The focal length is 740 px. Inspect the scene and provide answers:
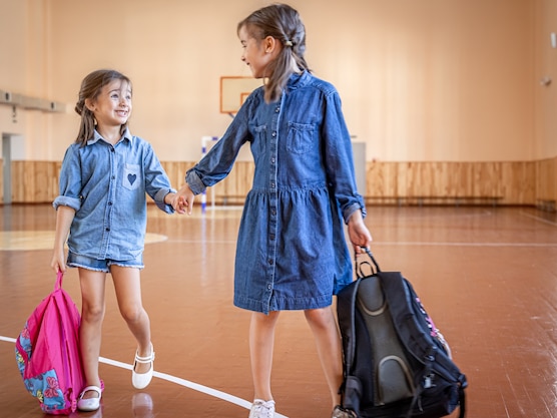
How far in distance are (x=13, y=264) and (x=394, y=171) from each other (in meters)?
15.8

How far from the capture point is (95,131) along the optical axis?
2.93m

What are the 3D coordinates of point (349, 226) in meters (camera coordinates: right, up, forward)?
(0.23, -0.05, 2.38)

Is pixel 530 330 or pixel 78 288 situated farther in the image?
pixel 78 288

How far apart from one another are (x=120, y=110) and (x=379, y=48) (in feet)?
63.2

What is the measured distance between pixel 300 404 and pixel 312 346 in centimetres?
102

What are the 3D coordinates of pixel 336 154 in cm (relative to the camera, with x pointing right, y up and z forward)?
(19, 18, 242)

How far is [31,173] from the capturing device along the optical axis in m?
22.0

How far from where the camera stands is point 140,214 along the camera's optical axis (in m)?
2.99

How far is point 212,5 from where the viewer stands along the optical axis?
21.9m

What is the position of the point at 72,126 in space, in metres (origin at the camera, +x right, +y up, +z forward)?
(-6.38, 2.54, 22.80)

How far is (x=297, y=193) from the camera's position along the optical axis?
2.39 meters

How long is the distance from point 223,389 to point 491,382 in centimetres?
112

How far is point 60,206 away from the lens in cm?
283

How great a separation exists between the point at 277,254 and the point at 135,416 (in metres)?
0.85

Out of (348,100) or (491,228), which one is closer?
(491,228)

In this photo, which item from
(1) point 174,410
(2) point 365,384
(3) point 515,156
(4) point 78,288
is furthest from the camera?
(3) point 515,156

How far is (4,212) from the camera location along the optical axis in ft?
57.0

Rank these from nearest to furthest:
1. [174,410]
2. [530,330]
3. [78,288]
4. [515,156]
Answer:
[174,410] → [530,330] → [78,288] → [515,156]

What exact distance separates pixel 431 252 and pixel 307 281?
20.4 ft

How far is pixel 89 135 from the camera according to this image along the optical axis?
292cm

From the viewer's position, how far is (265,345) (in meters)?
2.49
